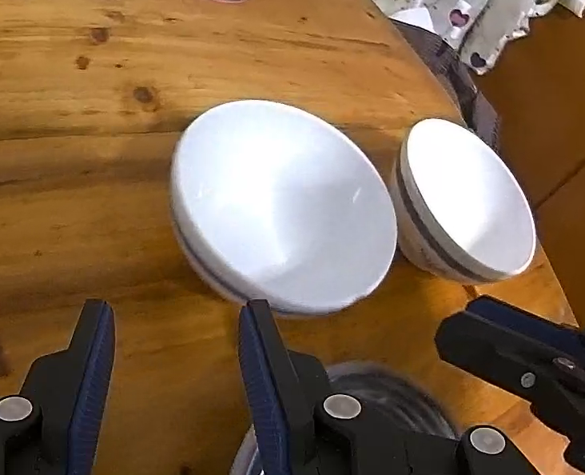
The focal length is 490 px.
- depth at pixel (322, 397) (centimeters): 9.0
- farther of pixel (522, 69) and pixel (475, 217): pixel (522, 69)
- larger camera distance pixel (439, 65) or pixel (519, 430): pixel (439, 65)
